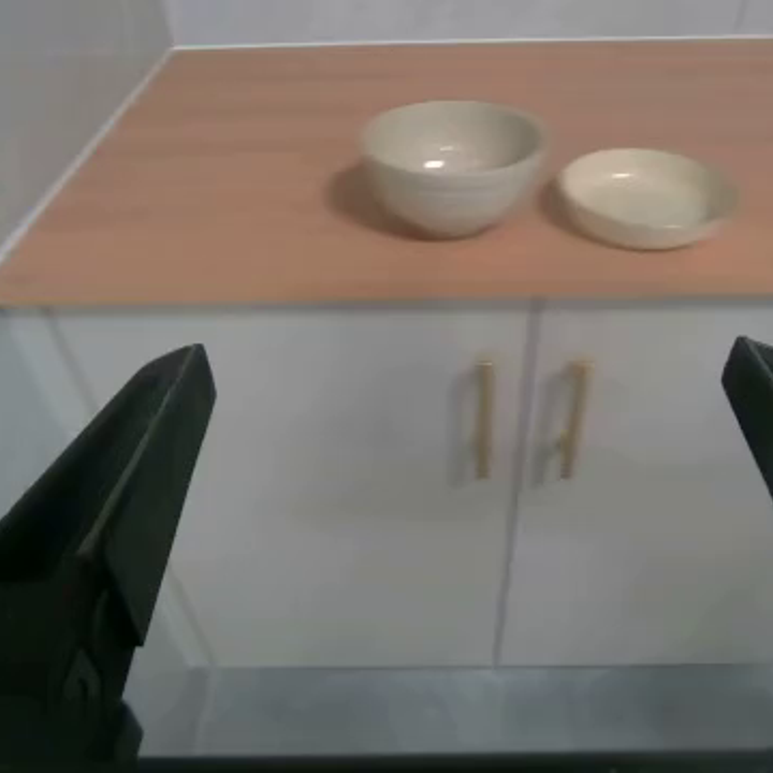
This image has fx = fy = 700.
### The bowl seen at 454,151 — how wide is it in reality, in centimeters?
I'd put it at 11.9cm.

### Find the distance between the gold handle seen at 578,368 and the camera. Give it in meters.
0.558m from the camera.

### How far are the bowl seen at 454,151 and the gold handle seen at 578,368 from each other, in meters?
Approximately 0.205m.

